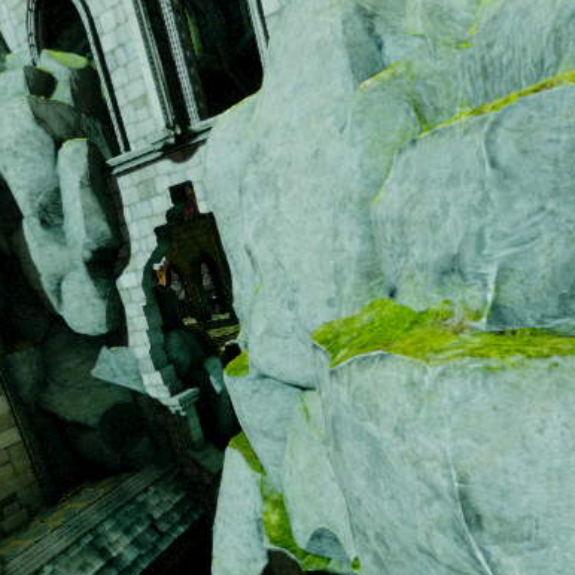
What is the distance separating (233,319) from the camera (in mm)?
31321

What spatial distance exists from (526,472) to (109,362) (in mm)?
13738

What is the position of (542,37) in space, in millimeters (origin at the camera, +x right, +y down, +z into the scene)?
(1574, -1503, 3064)

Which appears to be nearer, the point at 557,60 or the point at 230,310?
the point at 557,60

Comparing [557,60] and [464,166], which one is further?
[557,60]

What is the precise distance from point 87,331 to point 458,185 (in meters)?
12.8

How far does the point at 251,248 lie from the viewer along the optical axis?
502 centimetres

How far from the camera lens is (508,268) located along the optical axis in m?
2.41

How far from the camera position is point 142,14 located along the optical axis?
1131cm

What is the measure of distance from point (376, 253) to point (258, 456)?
3.14m

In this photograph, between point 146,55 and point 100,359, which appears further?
point 100,359

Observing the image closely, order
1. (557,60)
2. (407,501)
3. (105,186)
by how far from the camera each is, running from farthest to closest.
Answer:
(105,186) > (557,60) > (407,501)

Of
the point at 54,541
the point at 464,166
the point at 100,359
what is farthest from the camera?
the point at 100,359

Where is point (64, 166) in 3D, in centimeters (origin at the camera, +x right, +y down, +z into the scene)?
(-550, -291, 1258)

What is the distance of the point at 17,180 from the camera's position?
12.7 metres

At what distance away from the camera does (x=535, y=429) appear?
1935 millimetres

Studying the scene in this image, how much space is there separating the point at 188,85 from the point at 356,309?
948cm

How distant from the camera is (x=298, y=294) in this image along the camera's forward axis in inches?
177

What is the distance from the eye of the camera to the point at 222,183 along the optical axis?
5681 millimetres

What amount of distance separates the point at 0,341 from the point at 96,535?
18.5 ft

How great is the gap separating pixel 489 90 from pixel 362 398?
246 cm

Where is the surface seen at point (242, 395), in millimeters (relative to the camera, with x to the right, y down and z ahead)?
(-508, 1253, 5328)

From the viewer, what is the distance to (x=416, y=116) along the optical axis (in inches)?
148
